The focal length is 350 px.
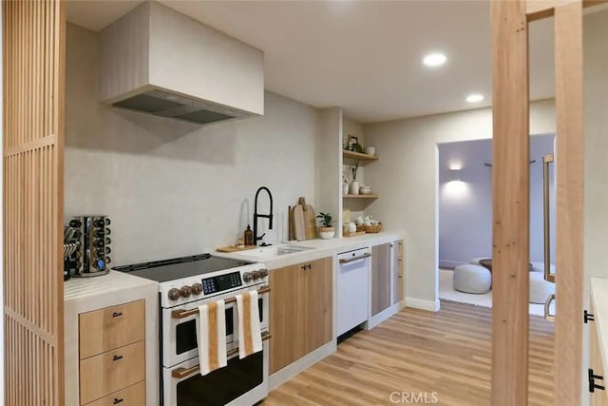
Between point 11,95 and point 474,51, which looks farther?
point 474,51

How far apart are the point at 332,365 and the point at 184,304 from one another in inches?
63.0

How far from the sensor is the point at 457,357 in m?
3.12

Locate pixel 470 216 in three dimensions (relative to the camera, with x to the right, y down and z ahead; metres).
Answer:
(3.25, 0.26, 6.86)

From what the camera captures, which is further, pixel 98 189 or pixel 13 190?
pixel 98 189

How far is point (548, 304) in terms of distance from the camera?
5.35ft

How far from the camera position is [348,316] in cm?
346

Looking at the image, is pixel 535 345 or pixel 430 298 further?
pixel 430 298

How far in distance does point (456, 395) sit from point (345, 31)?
261 centimetres

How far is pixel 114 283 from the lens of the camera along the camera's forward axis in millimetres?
1822

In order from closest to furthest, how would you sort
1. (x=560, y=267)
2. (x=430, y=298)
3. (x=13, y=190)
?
(x=560, y=267), (x=13, y=190), (x=430, y=298)

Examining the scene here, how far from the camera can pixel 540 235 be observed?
6078 millimetres

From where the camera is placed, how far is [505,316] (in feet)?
2.38

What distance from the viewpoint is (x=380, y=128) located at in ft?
15.8

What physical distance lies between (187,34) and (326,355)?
2.73m

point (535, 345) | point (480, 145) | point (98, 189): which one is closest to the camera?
point (98, 189)

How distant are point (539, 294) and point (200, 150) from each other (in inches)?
179

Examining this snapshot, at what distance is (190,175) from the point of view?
272 cm

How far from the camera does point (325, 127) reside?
4109mm

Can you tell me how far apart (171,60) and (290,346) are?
217 centimetres

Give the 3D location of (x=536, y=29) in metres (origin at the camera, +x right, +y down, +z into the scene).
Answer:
(1.42, -1.06, 2.15)

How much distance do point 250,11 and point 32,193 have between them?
4.68ft

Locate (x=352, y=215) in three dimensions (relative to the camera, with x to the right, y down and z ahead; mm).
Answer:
(665, 168, 4773)
